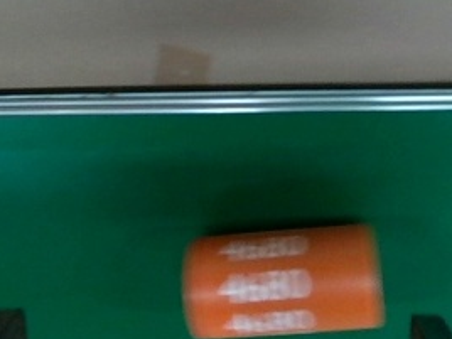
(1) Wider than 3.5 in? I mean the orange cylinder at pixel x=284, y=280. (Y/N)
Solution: N.
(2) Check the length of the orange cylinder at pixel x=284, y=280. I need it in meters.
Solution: 0.084
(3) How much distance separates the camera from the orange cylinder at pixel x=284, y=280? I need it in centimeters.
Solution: 27.8
